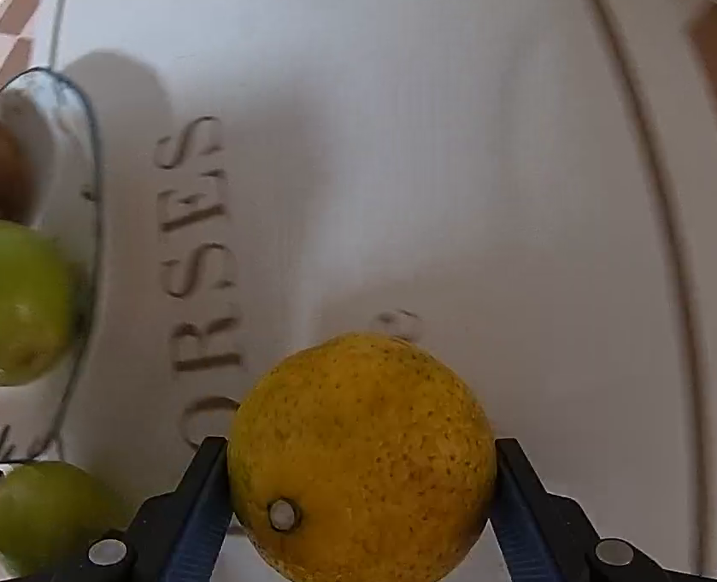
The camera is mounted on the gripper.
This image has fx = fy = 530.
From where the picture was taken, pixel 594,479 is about twelve centimetres away.
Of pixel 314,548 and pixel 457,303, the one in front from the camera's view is pixel 314,548.
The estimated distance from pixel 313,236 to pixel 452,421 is seven centimetres.
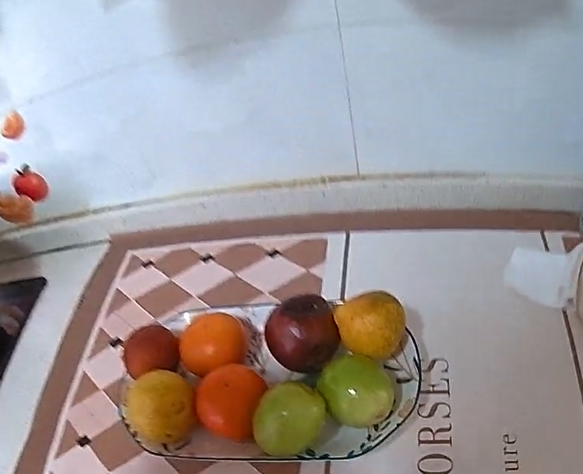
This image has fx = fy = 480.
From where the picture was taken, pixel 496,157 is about fifty-one centimetres away.
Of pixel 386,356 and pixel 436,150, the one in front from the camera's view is pixel 386,356.
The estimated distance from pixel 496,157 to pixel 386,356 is twenty-eight centimetres.
